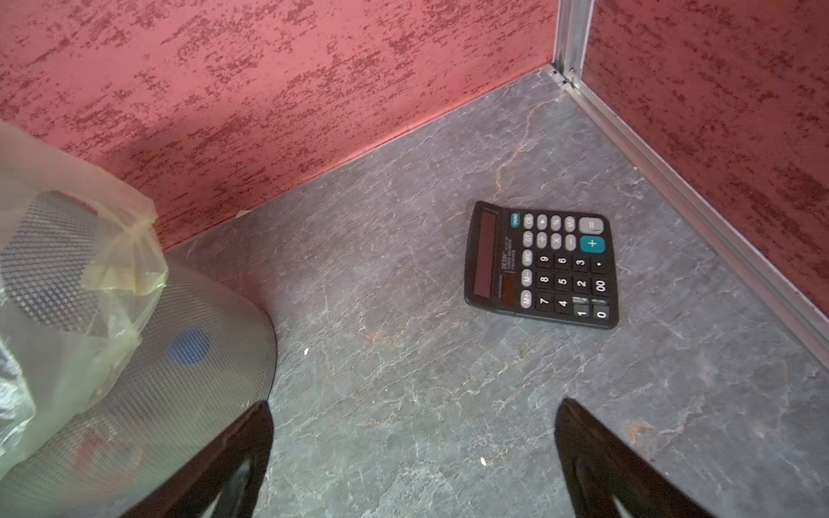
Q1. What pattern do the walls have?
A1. Mottled, with darker red streaky patches

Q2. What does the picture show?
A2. A black calculator lies on a grey marbled floor in a corner between red walls, with a bag-lined mesh bin at the left and two dark gripper fingers at the bottom edge.

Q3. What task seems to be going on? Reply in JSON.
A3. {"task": "picking up the calculator from the floor", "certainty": "likely, but not certain from one photo"}

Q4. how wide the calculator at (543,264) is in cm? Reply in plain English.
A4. The calculator at (543,264): about 14.7 centimeters.

